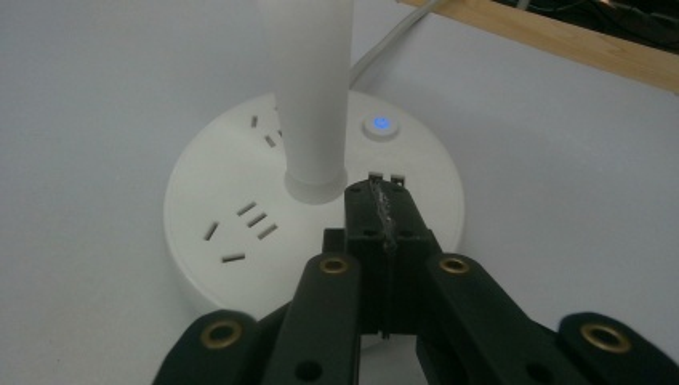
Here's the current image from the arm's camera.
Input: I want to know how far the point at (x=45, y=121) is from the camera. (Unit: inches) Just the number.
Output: 7
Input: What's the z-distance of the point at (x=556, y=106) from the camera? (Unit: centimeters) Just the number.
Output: 22
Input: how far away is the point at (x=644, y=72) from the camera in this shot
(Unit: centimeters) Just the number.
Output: 28
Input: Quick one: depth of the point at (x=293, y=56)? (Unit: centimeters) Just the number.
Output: 8
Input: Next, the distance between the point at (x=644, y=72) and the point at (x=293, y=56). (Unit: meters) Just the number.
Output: 0.33
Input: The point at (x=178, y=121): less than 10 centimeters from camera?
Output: no
